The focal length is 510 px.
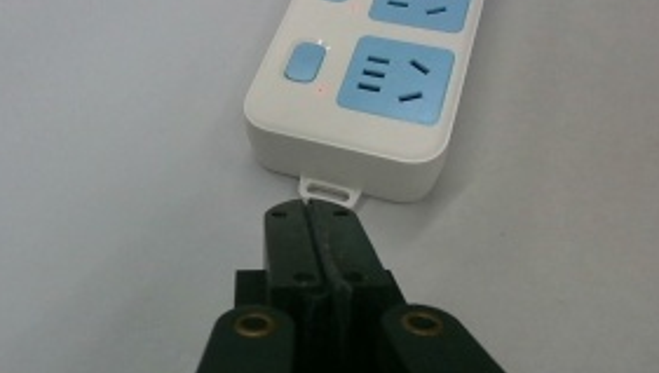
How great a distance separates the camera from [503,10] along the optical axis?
242 millimetres

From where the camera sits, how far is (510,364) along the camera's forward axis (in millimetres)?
163

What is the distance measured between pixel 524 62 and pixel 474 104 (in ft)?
0.103

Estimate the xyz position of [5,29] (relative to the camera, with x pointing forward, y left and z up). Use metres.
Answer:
(0.244, 0.165, 0.081)

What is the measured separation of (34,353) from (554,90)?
0.221 meters

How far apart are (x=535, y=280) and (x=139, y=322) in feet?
0.442

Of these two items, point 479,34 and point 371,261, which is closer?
point 371,261

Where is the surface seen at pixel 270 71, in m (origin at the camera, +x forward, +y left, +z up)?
(0.186, 0.022, 0.042)

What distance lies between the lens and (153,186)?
196 mm

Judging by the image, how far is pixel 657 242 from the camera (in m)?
0.184

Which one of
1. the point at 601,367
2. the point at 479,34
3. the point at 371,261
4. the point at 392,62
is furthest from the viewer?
the point at 479,34

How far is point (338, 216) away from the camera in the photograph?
0.114m

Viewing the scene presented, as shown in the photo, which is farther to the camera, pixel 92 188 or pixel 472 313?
pixel 92 188

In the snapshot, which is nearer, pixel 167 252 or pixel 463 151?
pixel 167 252

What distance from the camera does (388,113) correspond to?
175mm

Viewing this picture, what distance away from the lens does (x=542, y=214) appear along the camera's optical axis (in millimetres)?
190

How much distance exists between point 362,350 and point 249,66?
0.172 metres

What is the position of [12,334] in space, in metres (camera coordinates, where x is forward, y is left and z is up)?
(0.166, 0.112, -0.052)

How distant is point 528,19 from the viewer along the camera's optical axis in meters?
0.239

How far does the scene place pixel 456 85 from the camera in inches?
7.11

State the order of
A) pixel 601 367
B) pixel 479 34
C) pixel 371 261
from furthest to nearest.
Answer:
pixel 479 34, pixel 601 367, pixel 371 261

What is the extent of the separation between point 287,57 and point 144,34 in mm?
92

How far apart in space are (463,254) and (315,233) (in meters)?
0.094
